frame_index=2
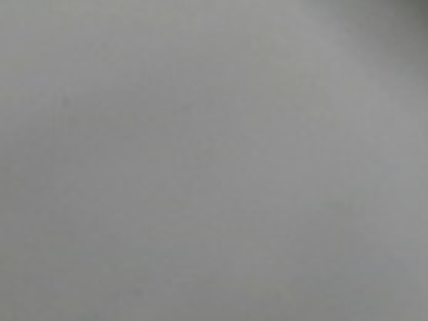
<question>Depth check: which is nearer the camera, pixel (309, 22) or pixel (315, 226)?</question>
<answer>Pixel (315, 226)</answer>
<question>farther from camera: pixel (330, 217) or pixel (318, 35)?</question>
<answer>Pixel (318, 35)</answer>
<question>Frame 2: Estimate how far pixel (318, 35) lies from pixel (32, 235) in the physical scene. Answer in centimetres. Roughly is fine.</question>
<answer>9 cm</answer>
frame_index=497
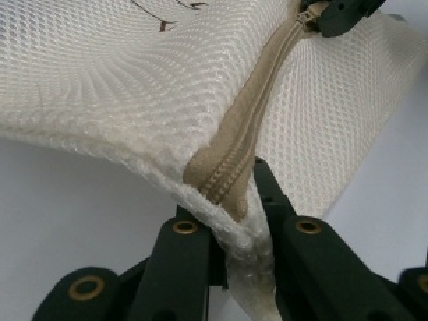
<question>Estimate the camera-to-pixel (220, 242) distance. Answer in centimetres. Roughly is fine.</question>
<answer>7 cm</answer>
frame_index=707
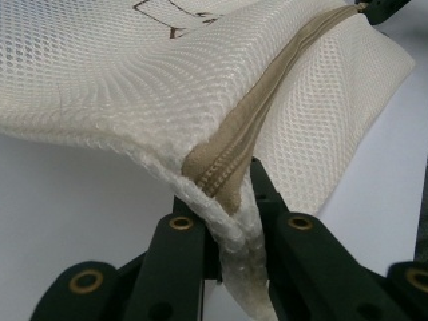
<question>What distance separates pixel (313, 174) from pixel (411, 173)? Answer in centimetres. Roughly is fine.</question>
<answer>10 cm</answer>
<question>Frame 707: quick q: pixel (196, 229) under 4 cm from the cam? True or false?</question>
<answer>False</answer>
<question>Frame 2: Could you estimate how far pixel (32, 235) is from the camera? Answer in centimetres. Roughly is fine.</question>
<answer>14 cm</answer>
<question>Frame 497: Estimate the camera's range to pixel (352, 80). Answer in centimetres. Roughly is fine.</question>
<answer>19 cm</answer>
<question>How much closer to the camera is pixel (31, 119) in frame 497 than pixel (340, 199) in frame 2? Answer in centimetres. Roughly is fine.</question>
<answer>7 cm</answer>
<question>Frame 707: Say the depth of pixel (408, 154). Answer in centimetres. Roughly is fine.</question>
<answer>20 cm</answer>
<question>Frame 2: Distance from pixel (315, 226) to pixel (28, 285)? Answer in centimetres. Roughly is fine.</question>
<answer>6 cm</answer>
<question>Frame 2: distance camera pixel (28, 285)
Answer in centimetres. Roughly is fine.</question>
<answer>13 cm</answer>
